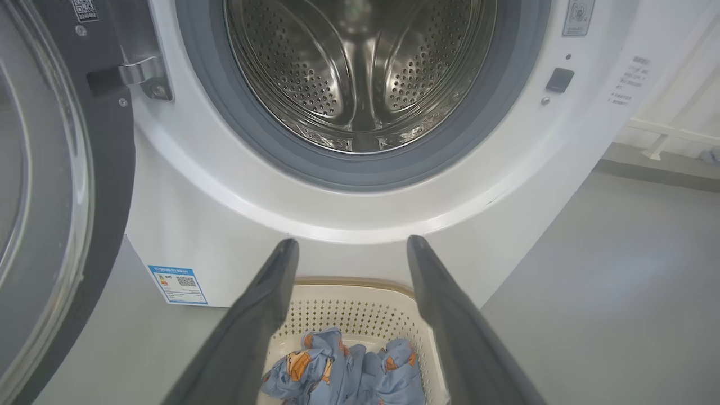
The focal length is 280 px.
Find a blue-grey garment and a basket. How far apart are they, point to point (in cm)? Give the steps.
Blue-grey garment: at (328, 374), depth ≈ 33.4 cm
Basket: at (371, 310), depth ≈ 45.5 cm
Gap across the image ≈ 6.5 cm
Depth gap = 45.5 − 33.4 = 12.1 cm
Total distance = √(gap across the image² + depth gap²) = √(6.5² + 12.1²) = 13.7 cm
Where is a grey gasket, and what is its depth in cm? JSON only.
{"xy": [388, 170], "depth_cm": 32.6}
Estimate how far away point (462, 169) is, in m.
0.326
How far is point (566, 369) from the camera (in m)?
0.485
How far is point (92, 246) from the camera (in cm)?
20.3
